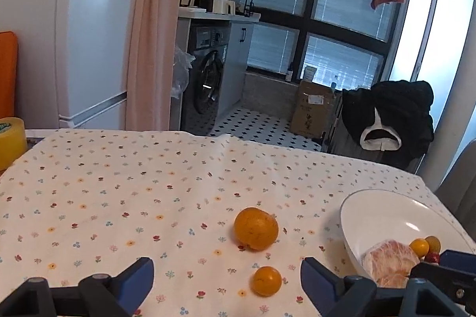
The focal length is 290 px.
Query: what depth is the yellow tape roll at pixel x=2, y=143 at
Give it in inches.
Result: 12.3
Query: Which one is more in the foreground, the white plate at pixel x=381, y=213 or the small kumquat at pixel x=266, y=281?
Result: small kumquat
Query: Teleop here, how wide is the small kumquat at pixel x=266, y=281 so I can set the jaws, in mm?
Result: 28
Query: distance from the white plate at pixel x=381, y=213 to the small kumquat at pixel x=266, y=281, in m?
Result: 0.203
